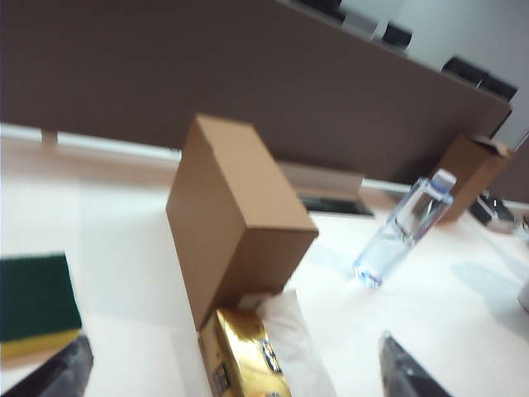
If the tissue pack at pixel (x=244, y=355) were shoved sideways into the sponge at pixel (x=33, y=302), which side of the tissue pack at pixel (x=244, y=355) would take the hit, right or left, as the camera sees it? left
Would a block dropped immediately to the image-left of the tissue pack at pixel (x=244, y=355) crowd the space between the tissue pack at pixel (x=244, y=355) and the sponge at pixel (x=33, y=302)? yes
